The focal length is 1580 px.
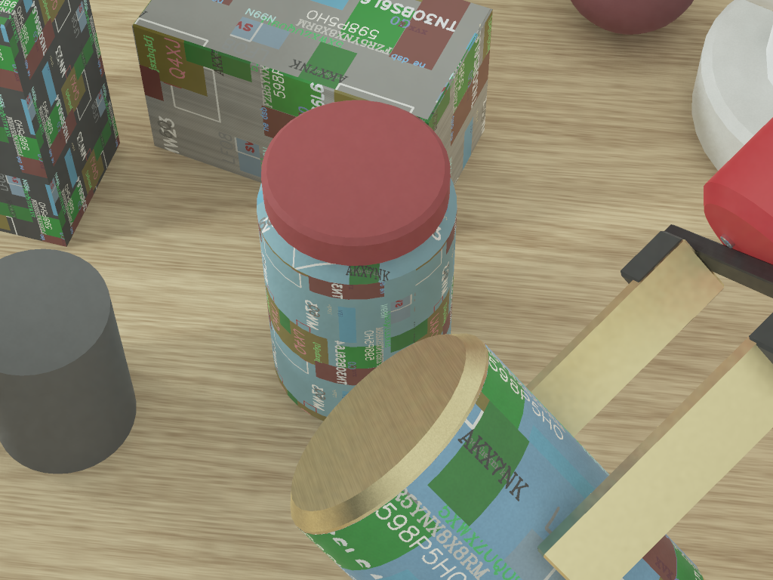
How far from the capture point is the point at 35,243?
2.219ft

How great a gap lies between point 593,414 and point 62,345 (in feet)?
0.63

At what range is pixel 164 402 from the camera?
24.81 inches

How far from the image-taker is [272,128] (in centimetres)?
66.0

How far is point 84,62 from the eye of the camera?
647 mm

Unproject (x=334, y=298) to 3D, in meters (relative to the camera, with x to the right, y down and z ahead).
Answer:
(-0.018, 0.003, 0.546)

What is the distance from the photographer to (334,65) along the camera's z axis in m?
0.63

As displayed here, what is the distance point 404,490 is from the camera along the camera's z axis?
0.41 m

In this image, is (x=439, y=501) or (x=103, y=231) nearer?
(x=439, y=501)

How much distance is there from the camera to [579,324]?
651 mm

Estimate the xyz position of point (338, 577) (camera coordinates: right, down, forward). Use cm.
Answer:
(-1.8, 10.6, 58.6)

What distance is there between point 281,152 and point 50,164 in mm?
134

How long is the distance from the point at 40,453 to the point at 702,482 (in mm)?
277

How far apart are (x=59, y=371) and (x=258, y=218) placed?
0.291ft

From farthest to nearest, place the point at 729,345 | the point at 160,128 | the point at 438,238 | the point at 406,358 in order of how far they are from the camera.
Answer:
1. the point at 160,128
2. the point at 729,345
3. the point at 438,238
4. the point at 406,358

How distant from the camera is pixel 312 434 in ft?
2.04

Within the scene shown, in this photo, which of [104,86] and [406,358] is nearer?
[406,358]

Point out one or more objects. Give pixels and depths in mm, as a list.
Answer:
- jar (353, 245): 525 mm
- cylinder (60, 364): 556 mm
